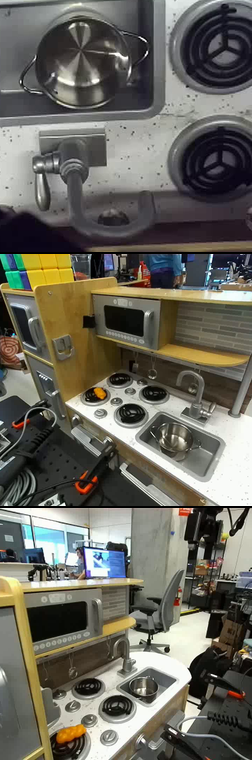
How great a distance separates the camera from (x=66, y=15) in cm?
69.0

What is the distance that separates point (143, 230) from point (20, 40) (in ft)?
1.008

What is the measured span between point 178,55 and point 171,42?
0.019m

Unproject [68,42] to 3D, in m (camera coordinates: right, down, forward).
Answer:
(-0.076, -0.112, 0.692)

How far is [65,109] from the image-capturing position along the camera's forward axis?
0.728 m

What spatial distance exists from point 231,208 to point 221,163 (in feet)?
0.256

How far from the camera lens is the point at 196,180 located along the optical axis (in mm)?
764

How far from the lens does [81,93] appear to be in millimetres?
715

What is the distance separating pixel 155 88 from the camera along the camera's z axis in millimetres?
703

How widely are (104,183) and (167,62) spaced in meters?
0.201

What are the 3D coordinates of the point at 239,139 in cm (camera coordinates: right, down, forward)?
(15.0, 1.7, 74.1)

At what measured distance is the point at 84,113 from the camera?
2.362 ft

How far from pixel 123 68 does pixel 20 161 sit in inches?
8.00

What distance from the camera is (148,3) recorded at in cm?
66.2

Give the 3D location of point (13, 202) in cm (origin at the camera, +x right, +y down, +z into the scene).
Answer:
(-16.8, 11.5, 78.3)

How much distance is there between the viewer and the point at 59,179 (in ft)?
2.539

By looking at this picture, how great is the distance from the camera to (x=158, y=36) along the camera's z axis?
0.675 m
